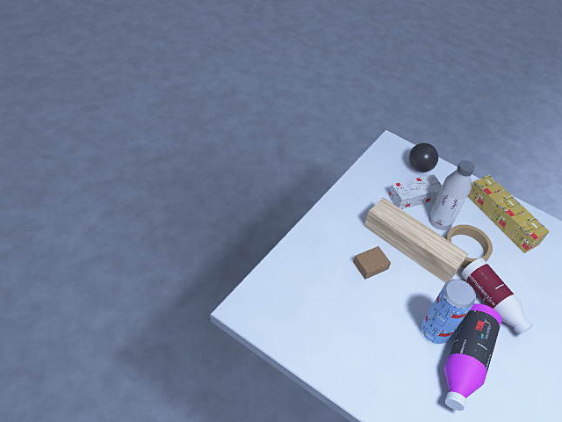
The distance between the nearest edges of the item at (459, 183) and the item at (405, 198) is 1.0 in.
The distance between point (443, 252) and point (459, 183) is 5.3 in.
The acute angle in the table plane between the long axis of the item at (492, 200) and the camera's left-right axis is 61°.
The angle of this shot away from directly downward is 40°.
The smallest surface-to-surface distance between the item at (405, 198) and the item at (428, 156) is 0.8 in.
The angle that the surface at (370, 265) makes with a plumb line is 89°.
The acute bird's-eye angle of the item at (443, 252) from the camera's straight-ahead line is 52°.
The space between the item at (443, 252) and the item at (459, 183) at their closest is 2.1 in.
